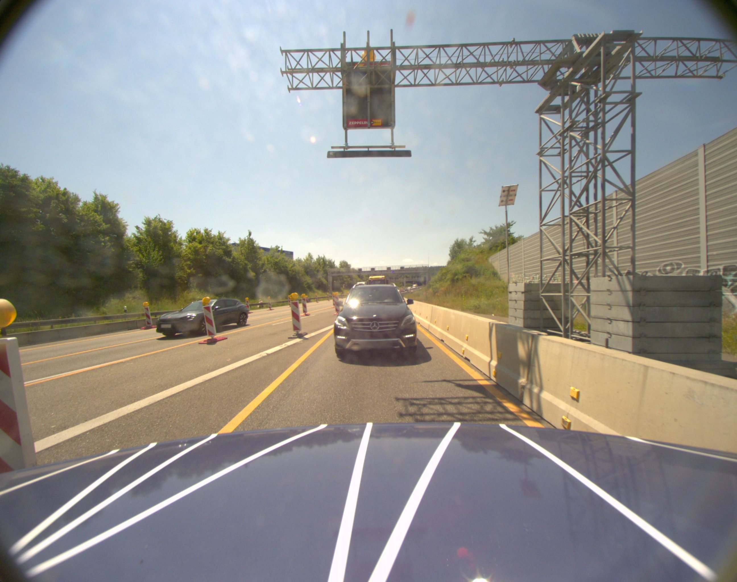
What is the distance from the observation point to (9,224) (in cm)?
1814

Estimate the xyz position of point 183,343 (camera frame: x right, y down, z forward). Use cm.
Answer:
(-698, 185, 969)

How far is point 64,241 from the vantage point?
795 inches

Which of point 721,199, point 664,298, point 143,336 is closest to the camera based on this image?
point 664,298

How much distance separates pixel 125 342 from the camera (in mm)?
10624

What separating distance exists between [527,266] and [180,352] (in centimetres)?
2585

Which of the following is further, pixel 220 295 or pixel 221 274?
pixel 221 274

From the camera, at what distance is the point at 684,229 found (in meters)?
9.29

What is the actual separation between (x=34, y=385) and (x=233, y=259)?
126 feet

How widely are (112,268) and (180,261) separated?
25.9 ft

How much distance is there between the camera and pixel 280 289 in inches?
2002

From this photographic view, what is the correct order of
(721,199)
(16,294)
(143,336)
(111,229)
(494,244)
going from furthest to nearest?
(494,244) → (111,229) → (16,294) → (143,336) → (721,199)

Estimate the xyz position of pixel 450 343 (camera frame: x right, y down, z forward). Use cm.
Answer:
(206, 127, 662)

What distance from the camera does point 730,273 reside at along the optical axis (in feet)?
25.7

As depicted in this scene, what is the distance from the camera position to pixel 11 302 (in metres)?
17.3

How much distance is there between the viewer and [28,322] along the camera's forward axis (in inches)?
652

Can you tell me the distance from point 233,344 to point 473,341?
7.75m

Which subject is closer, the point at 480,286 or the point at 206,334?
the point at 206,334

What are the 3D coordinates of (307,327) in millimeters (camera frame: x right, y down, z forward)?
(-2986, 1604, 12344)

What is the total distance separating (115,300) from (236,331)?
19.2 metres

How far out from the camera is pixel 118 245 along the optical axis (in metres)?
26.3

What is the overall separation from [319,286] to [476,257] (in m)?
43.8

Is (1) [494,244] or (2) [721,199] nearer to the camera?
(2) [721,199]
